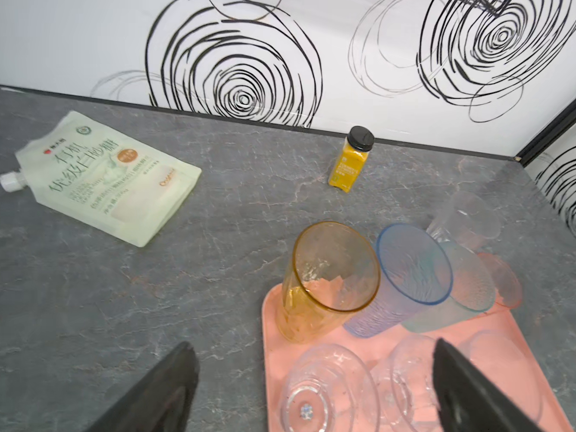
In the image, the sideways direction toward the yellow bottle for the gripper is right.
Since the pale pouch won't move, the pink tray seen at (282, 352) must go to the left in the image to meet it.
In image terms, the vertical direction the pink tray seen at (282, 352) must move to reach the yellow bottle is up.
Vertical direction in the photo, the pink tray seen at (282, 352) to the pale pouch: up.
